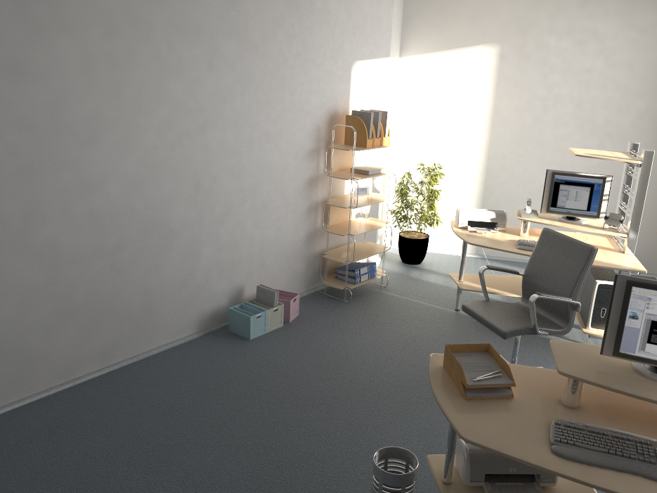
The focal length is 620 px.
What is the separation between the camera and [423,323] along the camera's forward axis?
17.3ft

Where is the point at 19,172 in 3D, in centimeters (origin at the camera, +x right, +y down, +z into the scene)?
(-173, -41, 351)

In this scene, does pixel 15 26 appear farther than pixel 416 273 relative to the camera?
No

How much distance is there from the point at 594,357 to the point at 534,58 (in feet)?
14.7

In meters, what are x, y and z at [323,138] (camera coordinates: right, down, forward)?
(-0.04, -0.95, 5.48)

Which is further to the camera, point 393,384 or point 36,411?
point 393,384

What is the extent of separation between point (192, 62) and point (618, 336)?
3.14 metres

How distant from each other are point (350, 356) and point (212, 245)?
1.34 m

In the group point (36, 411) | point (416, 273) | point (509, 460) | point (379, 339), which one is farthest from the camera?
point (416, 273)

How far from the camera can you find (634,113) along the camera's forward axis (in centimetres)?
636

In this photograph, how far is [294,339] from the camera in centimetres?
487

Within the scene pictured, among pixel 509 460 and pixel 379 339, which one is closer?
pixel 509 460

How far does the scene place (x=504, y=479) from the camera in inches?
113

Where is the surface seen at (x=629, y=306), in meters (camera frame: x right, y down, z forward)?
(1.28, 0.25, 2.63)

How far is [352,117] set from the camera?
5.40 metres

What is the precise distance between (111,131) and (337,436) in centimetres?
232

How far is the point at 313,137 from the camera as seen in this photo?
537 cm

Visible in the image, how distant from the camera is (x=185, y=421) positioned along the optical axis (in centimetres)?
374

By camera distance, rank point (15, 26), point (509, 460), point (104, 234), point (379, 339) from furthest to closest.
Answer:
1. point (379, 339)
2. point (104, 234)
3. point (15, 26)
4. point (509, 460)

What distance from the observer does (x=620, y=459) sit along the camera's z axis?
232 centimetres

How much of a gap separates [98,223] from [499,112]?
4444 millimetres

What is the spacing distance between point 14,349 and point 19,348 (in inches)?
1.2

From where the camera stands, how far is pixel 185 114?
14.1 feet
